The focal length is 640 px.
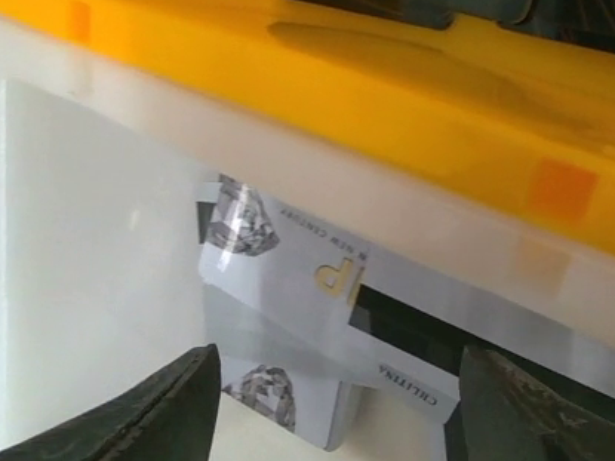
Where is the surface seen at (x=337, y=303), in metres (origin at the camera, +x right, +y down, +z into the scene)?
(0.008, 0.020, 0.173)

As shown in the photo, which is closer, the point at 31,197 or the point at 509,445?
the point at 509,445

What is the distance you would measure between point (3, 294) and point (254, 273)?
0.216 ft

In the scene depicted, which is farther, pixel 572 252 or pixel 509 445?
pixel 509 445

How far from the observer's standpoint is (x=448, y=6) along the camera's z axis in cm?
15.6

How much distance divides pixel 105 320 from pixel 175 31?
113 millimetres

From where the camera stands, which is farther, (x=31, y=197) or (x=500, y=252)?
(x=31, y=197)

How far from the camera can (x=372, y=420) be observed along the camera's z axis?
0.192m

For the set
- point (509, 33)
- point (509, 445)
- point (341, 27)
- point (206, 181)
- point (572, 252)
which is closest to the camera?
point (572, 252)

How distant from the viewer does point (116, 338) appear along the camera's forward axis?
0.663 feet

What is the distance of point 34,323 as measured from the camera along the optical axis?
176 millimetres

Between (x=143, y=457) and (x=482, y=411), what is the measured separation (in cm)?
6.9

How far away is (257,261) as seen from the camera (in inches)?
7.40

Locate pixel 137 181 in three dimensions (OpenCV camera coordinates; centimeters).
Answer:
(-4.7, -1.3, 18.3)

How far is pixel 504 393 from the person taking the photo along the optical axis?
0.354 ft

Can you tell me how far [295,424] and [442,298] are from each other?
0.242 ft

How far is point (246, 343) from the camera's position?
0.657 feet

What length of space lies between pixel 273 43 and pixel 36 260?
101mm

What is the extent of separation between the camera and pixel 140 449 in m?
0.093

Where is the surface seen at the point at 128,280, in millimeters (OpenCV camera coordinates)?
(-54, 16, 197)

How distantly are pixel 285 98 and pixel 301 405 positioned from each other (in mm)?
122

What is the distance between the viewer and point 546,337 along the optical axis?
0.145 meters

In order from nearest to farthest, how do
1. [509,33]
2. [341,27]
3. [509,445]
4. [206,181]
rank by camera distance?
[509,445], [509,33], [341,27], [206,181]
